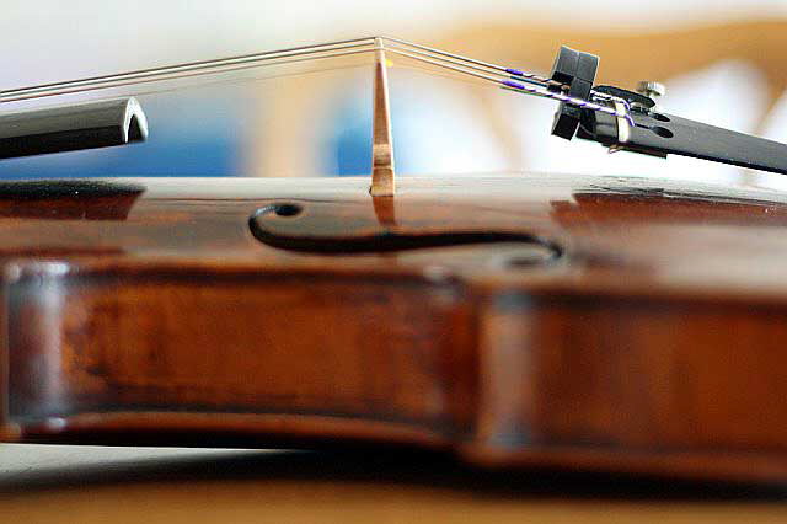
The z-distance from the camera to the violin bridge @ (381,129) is 32.0 centimeters.
